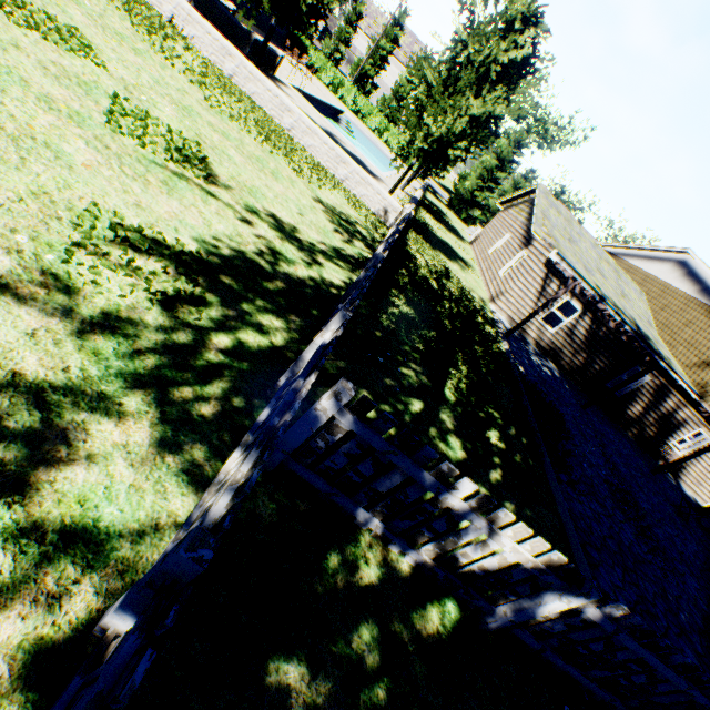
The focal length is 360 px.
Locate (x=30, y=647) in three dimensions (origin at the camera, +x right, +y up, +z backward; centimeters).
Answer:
(-164, -148, -179)

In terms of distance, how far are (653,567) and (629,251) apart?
28.7 m

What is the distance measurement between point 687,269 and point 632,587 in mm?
24292

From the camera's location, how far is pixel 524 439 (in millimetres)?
8227

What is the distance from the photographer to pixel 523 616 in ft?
11.5

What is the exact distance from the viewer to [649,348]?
16.1 m

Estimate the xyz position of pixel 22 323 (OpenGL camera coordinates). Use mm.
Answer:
(-2590, 246, -2768)

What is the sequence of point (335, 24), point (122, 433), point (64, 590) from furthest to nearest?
point (335, 24) → point (122, 433) → point (64, 590)

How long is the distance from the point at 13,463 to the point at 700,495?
92.6ft

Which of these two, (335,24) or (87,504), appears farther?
(335,24)

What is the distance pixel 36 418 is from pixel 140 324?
1273 mm

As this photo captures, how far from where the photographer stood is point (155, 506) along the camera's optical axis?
255 centimetres

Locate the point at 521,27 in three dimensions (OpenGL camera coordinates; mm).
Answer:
(5159, 10129, -10969)

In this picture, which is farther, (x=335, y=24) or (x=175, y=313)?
(x=335, y=24)

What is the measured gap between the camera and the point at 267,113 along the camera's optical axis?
41.0 ft

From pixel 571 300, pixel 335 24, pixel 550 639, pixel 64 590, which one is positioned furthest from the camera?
pixel 335 24

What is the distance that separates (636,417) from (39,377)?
2306cm

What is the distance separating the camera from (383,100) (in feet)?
172

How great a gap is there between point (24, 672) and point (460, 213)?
146 ft

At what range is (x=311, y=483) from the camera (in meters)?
3.30

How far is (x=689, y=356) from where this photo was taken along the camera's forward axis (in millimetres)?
18391

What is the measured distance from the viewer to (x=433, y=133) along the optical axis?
40.8ft

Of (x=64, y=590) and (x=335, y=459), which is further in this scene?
(x=335, y=459)
